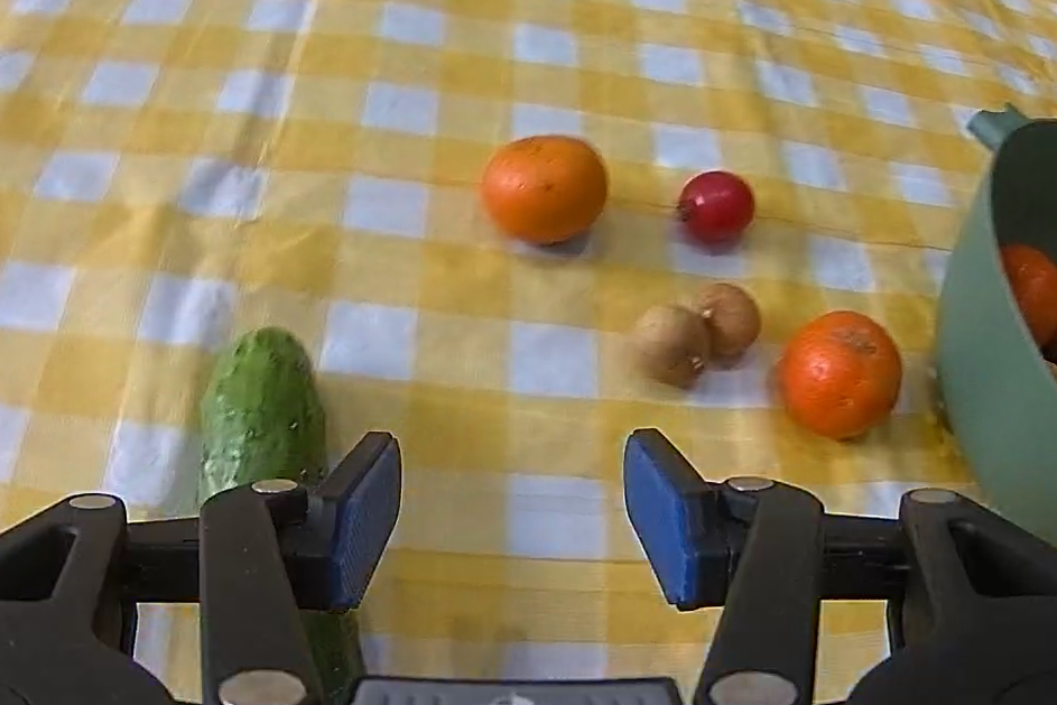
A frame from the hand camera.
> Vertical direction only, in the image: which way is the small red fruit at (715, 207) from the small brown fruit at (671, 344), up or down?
up
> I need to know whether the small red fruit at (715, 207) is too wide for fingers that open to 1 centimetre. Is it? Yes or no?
yes
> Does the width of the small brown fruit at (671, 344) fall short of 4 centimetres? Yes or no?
yes
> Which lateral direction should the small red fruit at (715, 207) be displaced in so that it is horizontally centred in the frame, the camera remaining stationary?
left
